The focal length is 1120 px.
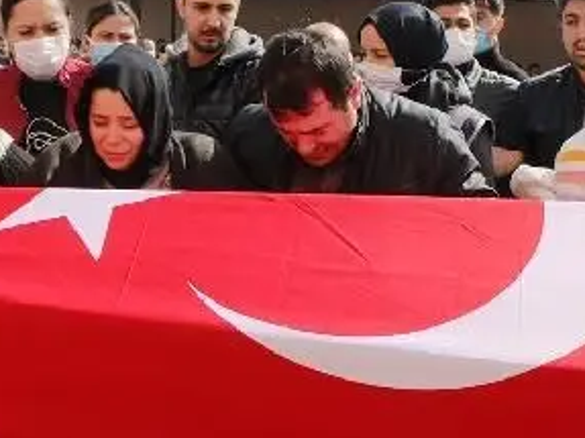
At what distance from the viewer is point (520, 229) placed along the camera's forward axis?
2.24 meters

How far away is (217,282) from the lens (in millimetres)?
2231

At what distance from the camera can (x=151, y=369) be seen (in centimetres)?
214

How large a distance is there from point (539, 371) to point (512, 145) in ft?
6.75

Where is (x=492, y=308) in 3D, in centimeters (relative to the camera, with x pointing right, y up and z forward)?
(37, -16, 208)

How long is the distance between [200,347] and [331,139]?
28.3 inches

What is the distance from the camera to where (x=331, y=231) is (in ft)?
7.53

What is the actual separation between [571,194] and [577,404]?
3.73ft

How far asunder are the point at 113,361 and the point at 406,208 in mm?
670

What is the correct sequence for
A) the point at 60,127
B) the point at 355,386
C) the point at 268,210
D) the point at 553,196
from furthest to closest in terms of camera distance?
the point at 60,127 > the point at 553,196 > the point at 268,210 > the point at 355,386

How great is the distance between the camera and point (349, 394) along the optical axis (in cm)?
201

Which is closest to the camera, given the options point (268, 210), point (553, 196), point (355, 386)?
point (355, 386)

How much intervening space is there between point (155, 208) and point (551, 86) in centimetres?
192

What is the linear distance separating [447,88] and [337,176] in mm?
1048

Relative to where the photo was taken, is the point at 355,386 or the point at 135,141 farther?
the point at 135,141

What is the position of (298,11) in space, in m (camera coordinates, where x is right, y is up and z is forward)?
(0.09, 3.06, 16.42)

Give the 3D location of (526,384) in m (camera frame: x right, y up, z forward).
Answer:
(0.40, -0.28, 1.93)

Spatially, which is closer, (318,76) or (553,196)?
(318,76)

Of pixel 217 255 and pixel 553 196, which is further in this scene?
pixel 553 196

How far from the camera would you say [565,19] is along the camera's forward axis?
3.89 m

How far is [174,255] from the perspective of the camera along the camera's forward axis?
2.31 meters

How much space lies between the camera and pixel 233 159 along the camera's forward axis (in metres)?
2.86

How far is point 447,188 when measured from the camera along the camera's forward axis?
2.78m
